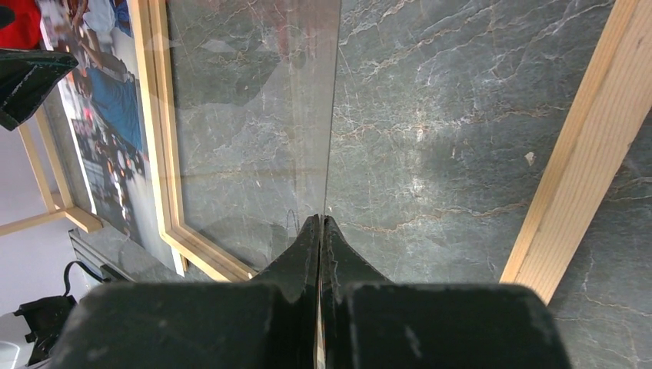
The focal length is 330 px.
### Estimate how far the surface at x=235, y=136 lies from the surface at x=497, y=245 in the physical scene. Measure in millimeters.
approx. 203 mm

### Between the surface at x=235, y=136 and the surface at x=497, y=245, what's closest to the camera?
the surface at x=497, y=245

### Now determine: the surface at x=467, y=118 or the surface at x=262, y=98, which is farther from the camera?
the surface at x=262, y=98

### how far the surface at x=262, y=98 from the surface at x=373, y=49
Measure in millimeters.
approx. 94 mm

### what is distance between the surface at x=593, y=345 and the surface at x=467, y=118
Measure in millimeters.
approx. 119 mm

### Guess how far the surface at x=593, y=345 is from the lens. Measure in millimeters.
approx. 151 mm

